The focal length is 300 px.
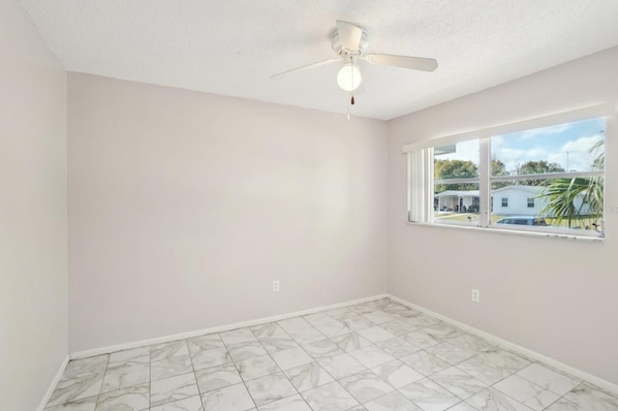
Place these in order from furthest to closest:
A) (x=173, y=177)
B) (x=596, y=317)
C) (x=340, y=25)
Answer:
(x=173, y=177) > (x=596, y=317) > (x=340, y=25)

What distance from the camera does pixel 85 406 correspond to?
197 cm

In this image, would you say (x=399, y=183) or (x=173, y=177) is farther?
(x=399, y=183)

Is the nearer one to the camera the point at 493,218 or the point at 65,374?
the point at 65,374

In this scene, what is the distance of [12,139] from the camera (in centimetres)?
164

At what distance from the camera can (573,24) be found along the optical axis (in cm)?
179

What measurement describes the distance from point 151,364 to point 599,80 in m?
3.98

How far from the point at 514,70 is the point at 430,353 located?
8.03 ft

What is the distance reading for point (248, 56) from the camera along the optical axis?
7.38 ft

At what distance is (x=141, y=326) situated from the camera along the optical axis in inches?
108

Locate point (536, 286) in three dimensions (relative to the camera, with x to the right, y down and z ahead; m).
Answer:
(1.88, 0.67, 2.45)

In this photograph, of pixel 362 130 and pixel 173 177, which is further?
pixel 362 130

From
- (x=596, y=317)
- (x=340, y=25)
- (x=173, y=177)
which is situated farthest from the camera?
(x=173, y=177)

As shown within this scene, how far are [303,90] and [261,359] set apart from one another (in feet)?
8.02

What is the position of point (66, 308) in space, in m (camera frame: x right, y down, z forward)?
(-1.95, 0.83, 2.49)

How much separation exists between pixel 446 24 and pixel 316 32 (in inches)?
30.9

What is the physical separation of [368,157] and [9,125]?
10.8 feet

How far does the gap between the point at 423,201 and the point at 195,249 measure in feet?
8.53

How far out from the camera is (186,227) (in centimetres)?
292

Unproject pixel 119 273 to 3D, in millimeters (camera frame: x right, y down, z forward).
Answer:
(-1652, 592, 2688)

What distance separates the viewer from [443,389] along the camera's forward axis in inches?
82.1

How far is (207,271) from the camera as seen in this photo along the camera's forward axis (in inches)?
119

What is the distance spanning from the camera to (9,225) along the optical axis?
1.59 m
